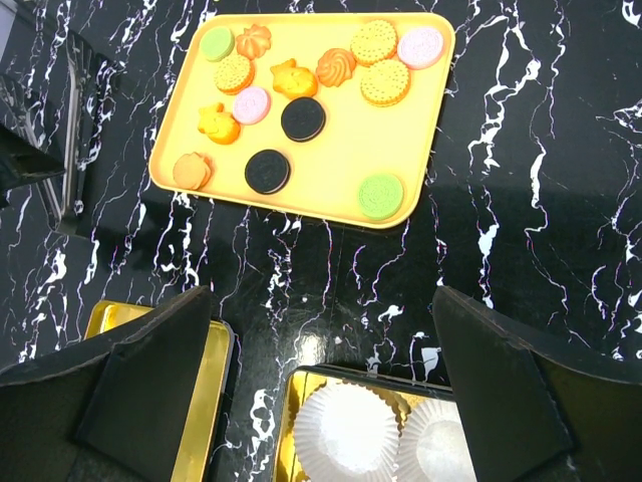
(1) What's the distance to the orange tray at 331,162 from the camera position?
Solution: 38.9 cm
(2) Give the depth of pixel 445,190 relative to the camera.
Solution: 35.0 cm
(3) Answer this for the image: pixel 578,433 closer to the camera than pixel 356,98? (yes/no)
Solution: yes
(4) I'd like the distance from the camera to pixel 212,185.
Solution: 42.6 cm
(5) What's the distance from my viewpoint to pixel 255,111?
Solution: 42.3 cm
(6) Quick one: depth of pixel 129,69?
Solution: 51.3 cm
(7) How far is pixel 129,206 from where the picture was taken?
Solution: 46.0 cm
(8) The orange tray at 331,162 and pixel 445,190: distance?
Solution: 11.4 cm
